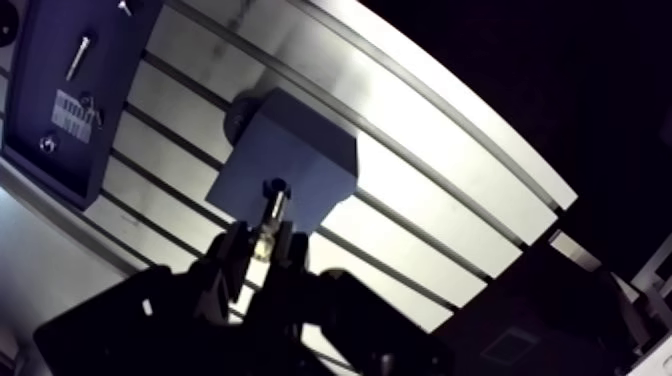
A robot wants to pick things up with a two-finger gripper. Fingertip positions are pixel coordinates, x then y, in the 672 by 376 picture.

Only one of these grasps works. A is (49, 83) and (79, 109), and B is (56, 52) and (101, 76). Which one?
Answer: B

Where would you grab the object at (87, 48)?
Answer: [[70, 48], [92, 66]]

